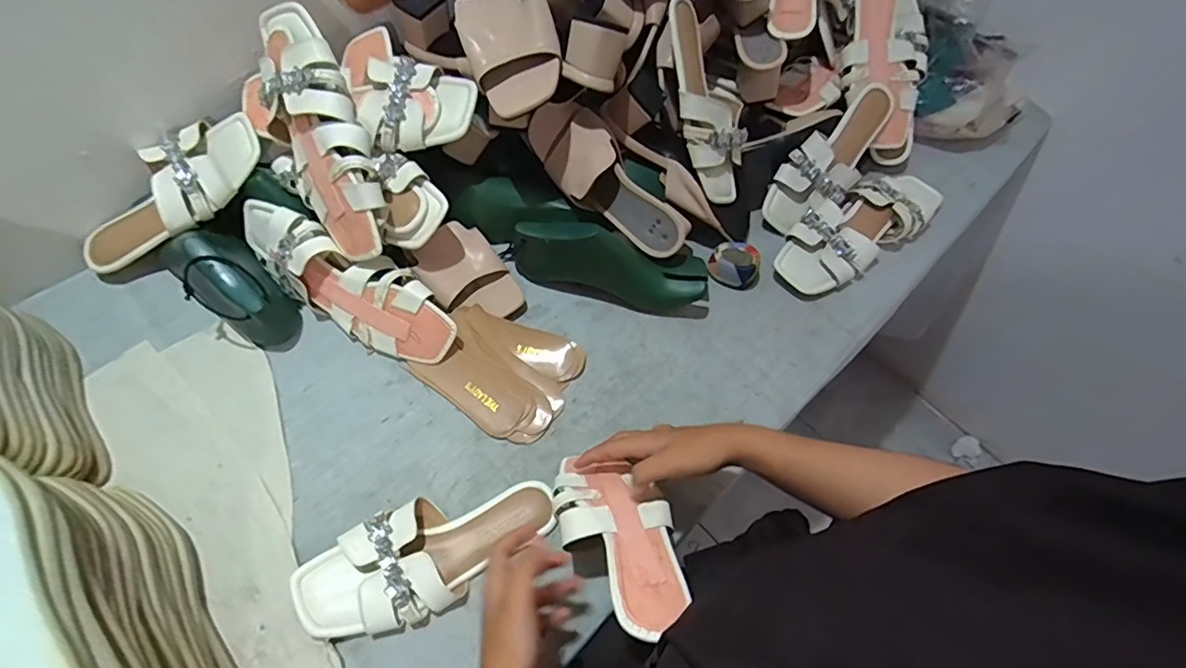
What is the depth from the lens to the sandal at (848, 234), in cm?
73.3
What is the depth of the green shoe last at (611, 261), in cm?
64.8
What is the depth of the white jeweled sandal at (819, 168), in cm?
74.1
